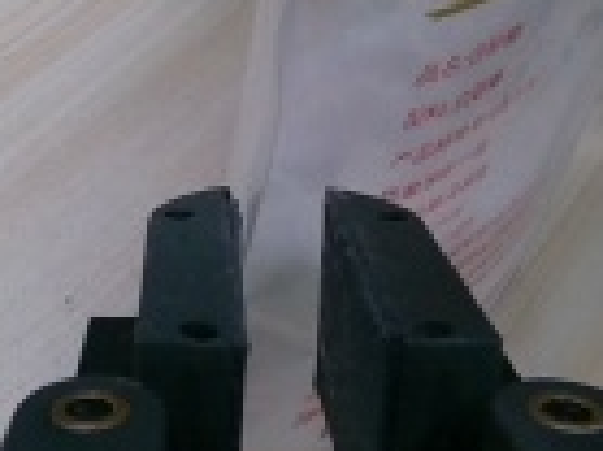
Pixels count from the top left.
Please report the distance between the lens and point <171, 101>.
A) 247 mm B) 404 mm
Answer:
A
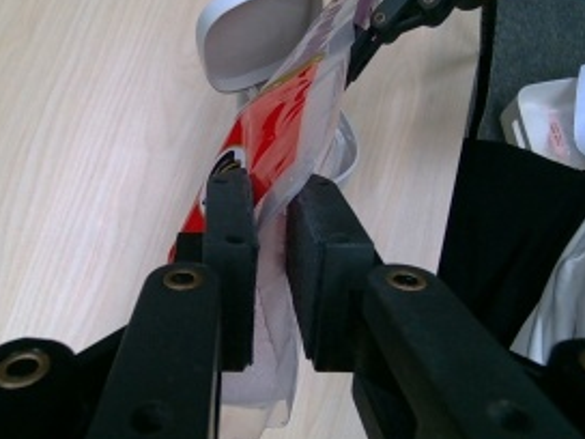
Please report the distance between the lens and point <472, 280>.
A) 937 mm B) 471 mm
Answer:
B
